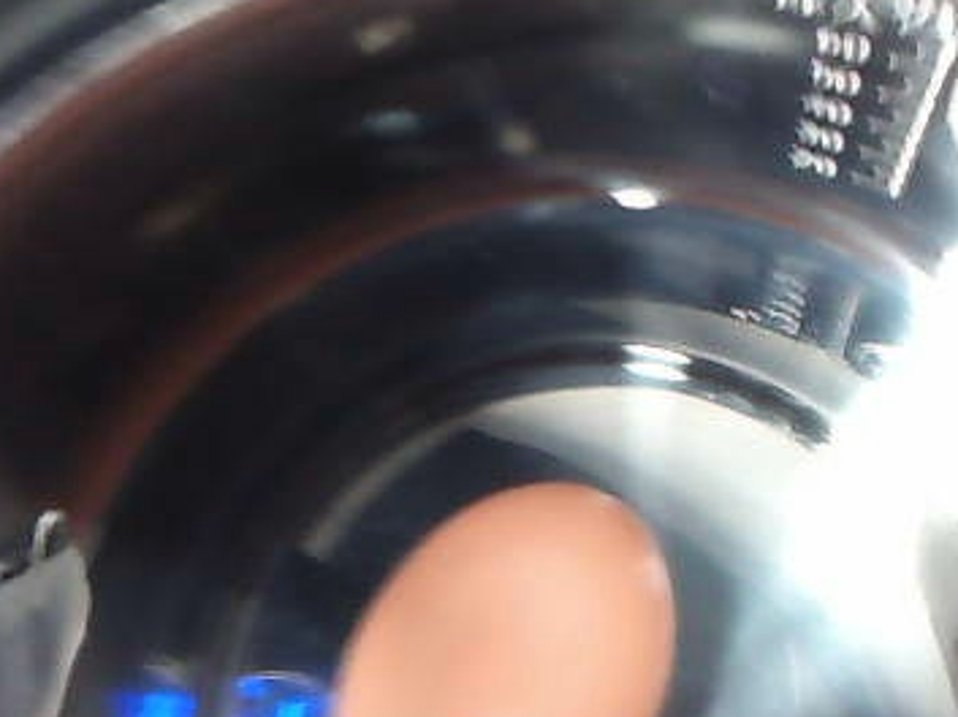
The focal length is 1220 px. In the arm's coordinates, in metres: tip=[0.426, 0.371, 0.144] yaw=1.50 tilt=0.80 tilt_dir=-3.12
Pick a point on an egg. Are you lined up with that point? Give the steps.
Egg: at (506, 680)
Where the gripper would land if lowered vertically: (531, 606)
Offset right in the image ≈ -0.003 m
Offset up in the image ≈ -0.009 m
Image right, in the arm's axes = (cos(yaw), sin(yaw)) = (cos(1.50), sin(1.50)) = (0.071, 0.997)
Image up, in the arm's axes = (-sin(yaw), cos(yaw)) = (-0.997, 0.071)
Move = offset right × image right + offset up × image up = -0.003 × (0.071, 0.997) + (-0.009) × (-0.997, 0.071) = (0.009, -0.004) m
Target = tip + move = (0.426, 0.371) + (0.009, -0.004) = (0.435, 0.367) m
Length of the move = √(0.009² + (-0.004)²) = 0.010 m
Lined up (within 0.02 m)? 0.010 < 0.02, so yes
